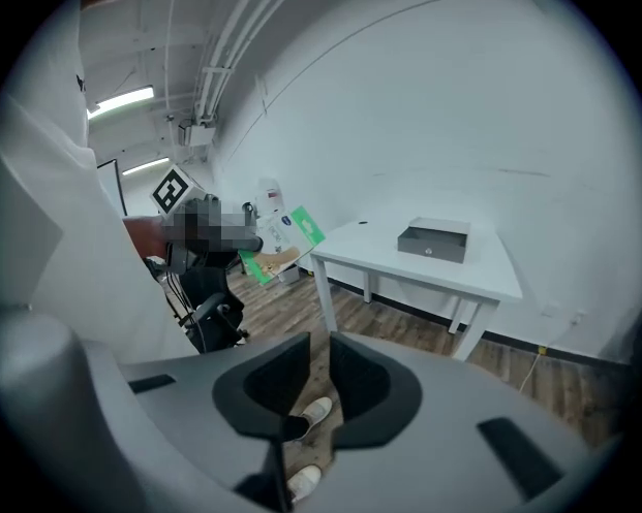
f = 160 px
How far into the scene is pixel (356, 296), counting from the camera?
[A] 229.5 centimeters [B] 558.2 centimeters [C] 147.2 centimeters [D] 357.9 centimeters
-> C
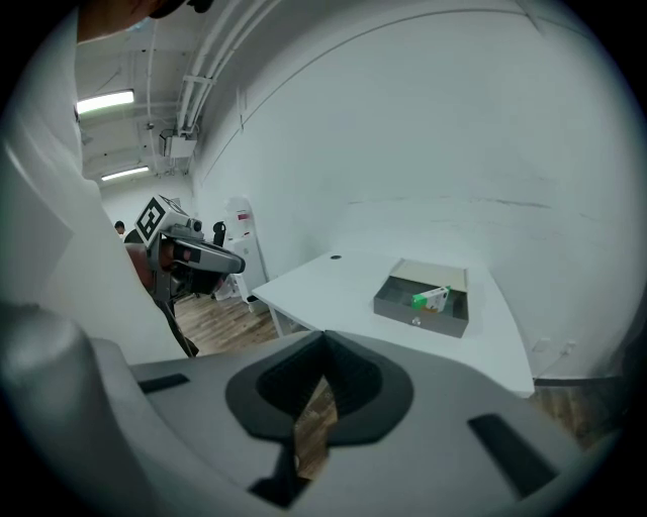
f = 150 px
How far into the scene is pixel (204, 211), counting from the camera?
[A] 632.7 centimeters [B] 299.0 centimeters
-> B
